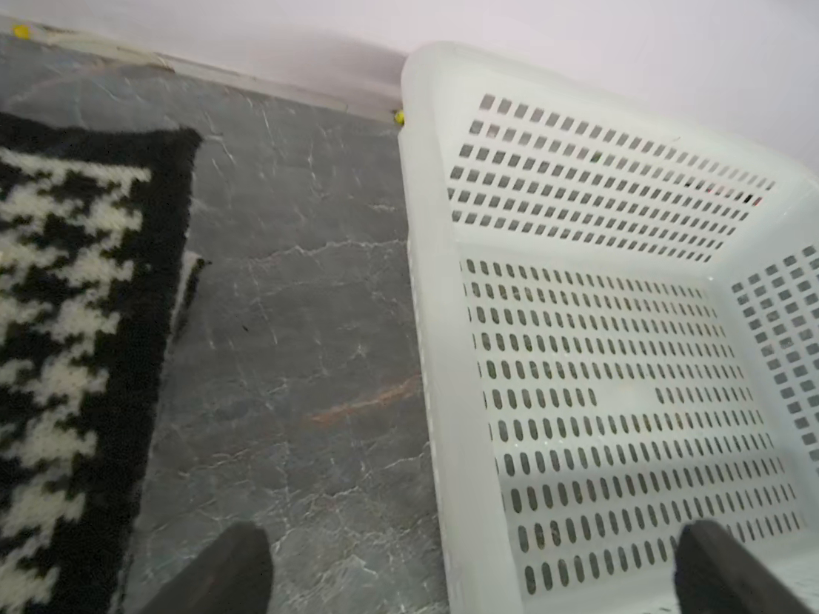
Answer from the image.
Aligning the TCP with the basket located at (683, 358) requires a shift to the right.
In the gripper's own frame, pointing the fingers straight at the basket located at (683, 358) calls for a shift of 0.155 metres to the right and 0.124 metres down.
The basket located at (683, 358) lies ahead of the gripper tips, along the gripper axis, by 0.219 metres.
